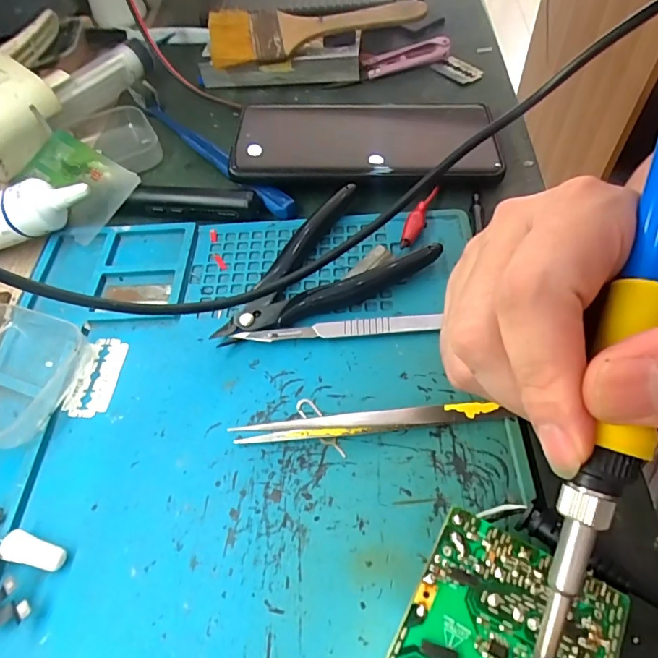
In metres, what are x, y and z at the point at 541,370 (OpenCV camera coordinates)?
(0.054, 0.011, 0.119)

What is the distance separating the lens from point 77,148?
0.992 ft

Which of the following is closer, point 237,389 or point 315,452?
point 315,452

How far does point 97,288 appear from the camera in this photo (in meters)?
0.262

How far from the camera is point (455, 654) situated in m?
0.139

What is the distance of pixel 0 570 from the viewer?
17.9cm

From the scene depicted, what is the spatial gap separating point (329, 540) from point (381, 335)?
0.094m

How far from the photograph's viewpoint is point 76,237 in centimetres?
28.2

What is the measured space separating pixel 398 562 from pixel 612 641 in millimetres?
68

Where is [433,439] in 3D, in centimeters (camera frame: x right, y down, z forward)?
(4.4, 4.7, 20.0)

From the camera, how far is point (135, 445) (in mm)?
209

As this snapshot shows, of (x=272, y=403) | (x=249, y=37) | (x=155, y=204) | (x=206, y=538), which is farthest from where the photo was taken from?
(x=249, y=37)

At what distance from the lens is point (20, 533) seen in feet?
0.606

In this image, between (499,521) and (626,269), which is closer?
(626,269)

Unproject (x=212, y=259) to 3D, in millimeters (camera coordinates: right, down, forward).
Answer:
(-66, -40, 269)

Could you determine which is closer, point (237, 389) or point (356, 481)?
point (356, 481)

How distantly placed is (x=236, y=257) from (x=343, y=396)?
108mm

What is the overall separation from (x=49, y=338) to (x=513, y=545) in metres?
0.228

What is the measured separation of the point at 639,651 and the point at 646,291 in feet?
0.402

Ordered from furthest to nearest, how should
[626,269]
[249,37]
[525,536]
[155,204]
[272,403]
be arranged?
[249,37] → [155,204] → [272,403] → [525,536] → [626,269]

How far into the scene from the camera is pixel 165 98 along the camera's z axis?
369 mm

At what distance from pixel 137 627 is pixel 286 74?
0.363m

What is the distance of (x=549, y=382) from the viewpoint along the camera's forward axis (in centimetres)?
11.9
